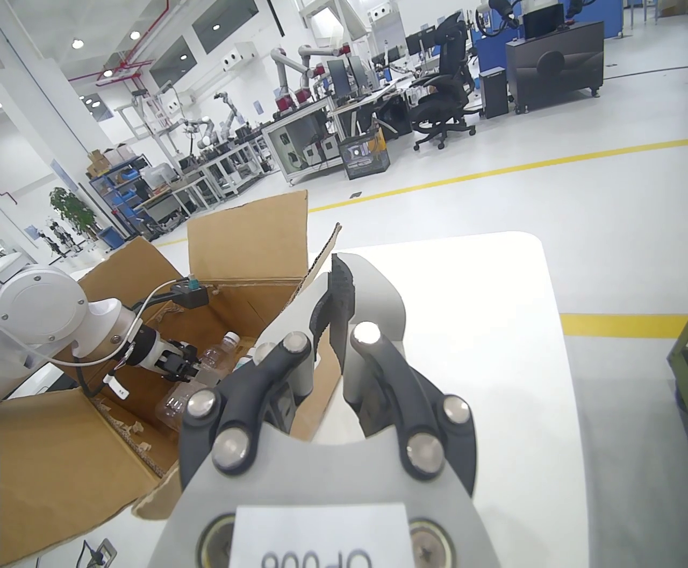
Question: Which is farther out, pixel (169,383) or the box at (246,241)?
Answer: pixel (169,383)

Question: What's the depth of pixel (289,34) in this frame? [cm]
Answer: It's 523.2 centimetres away.

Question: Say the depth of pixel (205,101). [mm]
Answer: That's 5984 millimetres.

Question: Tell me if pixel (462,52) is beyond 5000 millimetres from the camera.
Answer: No.

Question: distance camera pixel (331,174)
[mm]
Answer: Roughly 3488 millimetres from the viewpoint.

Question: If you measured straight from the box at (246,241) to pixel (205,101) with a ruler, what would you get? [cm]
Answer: It's about 759.5 centimetres.

